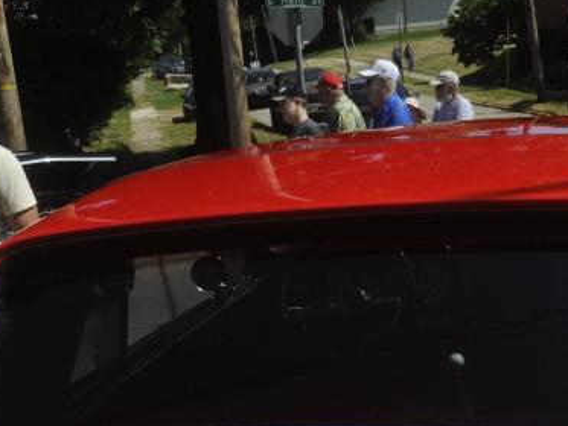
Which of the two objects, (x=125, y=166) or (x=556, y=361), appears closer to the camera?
(x=556, y=361)

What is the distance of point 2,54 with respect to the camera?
1102 centimetres

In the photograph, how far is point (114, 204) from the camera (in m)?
2.82

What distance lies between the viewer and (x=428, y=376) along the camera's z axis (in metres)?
2.40

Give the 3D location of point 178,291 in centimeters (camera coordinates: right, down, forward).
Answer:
(-25, 19, 304)

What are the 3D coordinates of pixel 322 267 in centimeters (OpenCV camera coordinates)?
(8, 11, 253)

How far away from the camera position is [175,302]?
3.18 metres

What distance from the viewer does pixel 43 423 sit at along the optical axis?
2.62m

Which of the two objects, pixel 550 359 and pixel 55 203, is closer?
pixel 550 359

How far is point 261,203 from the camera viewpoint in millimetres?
2536

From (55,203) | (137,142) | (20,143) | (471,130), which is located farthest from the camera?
(137,142)

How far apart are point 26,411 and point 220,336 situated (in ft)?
1.40

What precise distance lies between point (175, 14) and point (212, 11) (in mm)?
17823

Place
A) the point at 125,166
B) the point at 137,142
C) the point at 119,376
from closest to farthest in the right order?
the point at 119,376 < the point at 125,166 < the point at 137,142

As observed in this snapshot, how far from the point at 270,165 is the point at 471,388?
971 millimetres

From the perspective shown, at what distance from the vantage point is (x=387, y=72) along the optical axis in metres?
11.4

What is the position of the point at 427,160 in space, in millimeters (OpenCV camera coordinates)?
(333, -123, 2879)

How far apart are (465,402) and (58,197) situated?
521 cm

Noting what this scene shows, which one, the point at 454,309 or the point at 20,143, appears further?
the point at 20,143

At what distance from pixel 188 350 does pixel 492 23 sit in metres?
51.0

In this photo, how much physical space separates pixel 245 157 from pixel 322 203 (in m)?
0.96

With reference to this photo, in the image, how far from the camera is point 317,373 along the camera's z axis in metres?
2.50

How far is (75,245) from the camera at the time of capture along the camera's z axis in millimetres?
2642
